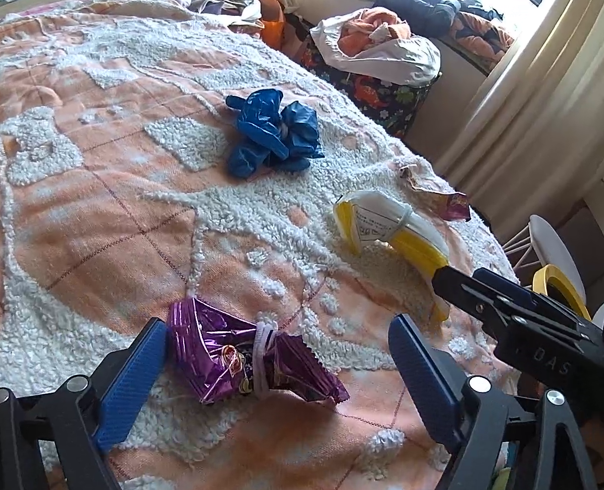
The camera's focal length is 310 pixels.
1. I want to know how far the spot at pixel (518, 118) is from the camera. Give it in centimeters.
~92.8 centimeters
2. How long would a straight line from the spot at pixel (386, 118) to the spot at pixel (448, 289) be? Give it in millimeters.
~1007 millimeters
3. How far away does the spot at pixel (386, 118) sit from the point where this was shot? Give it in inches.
~40.0 inches
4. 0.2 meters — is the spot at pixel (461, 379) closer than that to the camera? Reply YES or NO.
YES
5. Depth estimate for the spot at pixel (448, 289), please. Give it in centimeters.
~16.2 centimeters
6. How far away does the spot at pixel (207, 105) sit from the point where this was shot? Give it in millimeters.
~210 millimeters
